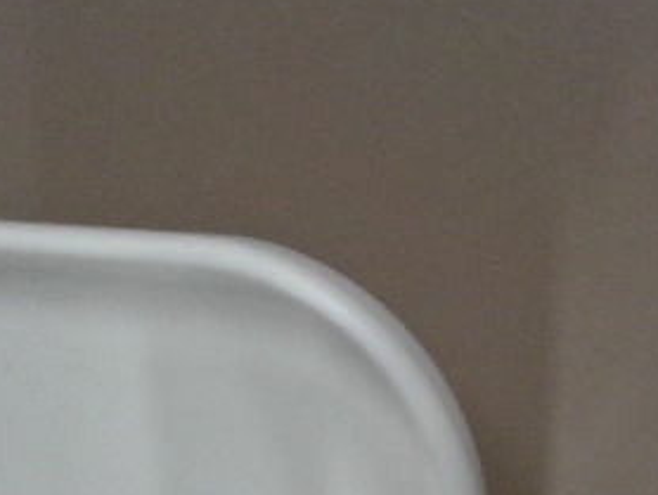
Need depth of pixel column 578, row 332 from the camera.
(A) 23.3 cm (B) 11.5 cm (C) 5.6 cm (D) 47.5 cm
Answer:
(A) 23.3 cm
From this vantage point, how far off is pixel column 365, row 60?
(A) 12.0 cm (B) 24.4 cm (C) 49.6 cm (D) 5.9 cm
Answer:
(B) 24.4 cm
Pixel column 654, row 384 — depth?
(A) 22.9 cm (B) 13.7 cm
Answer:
(A) 22.9 cm
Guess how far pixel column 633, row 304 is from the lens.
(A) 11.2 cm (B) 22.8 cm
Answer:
(B) 22.8 cm
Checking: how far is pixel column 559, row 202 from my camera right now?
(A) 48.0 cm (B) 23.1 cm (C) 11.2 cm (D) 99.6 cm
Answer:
(B) 23.1 cm
